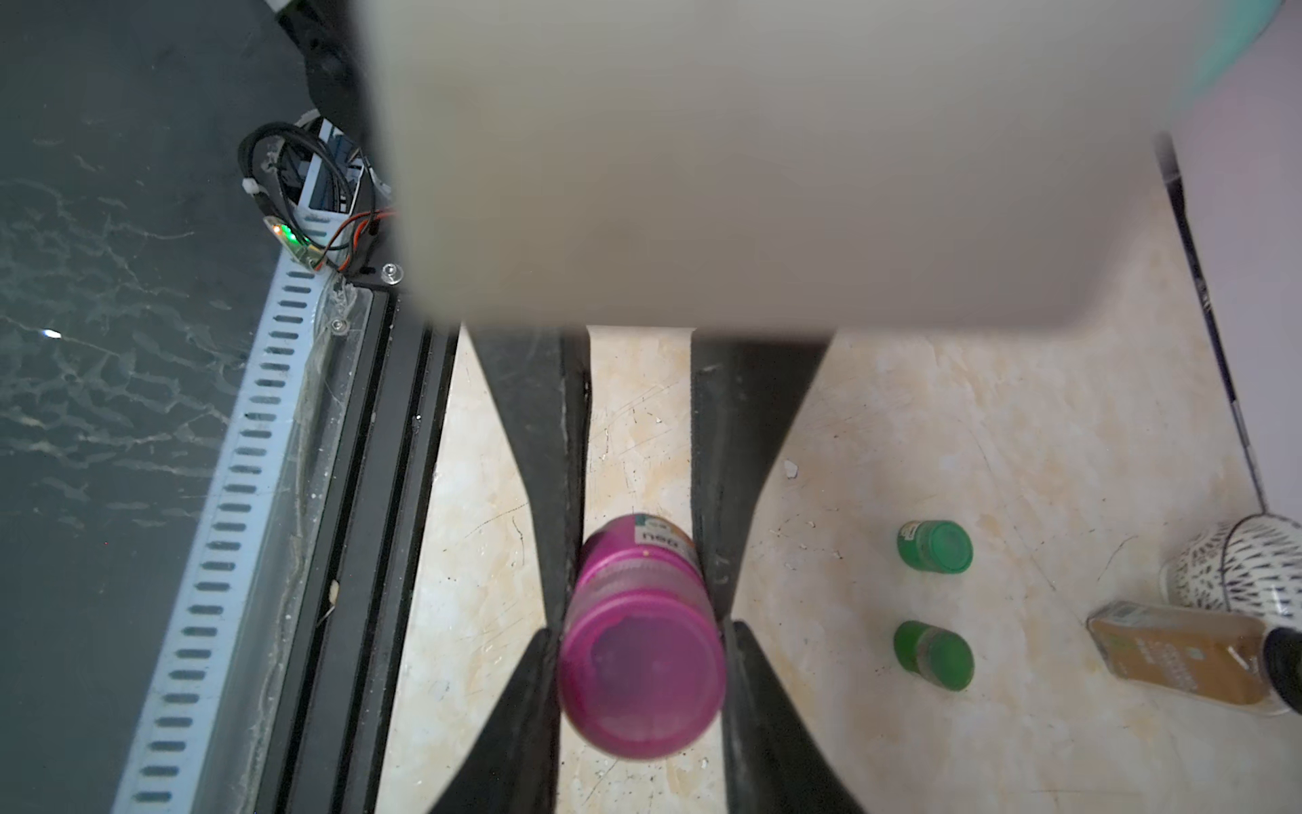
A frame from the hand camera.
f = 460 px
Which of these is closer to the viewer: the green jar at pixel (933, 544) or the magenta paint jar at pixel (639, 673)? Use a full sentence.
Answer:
Checking the green jar at pixel (933, 544) against the magenta paint jar at pixel (639, 673), the one with less depth is the magenta paint jar.
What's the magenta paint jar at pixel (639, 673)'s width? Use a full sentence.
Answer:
The magenta paint jar at pixel (639, 673) is approximately 0.030 meters in width.
